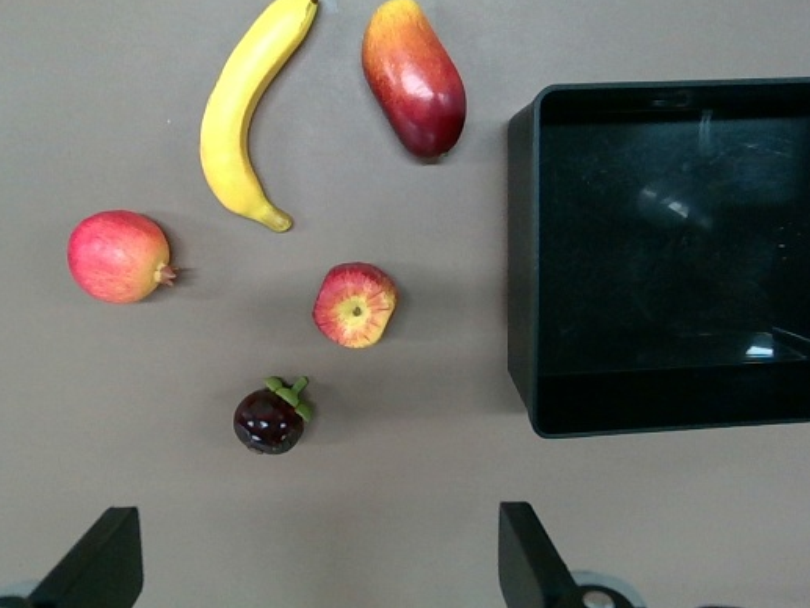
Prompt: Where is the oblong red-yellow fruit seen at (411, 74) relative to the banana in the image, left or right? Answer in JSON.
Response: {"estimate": "right"}

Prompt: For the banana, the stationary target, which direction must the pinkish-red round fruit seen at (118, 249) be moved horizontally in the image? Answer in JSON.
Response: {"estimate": "right"}

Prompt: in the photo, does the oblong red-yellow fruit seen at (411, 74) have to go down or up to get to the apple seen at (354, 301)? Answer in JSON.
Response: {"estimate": "down"}

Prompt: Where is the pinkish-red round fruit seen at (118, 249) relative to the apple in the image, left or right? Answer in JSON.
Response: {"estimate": "left"}

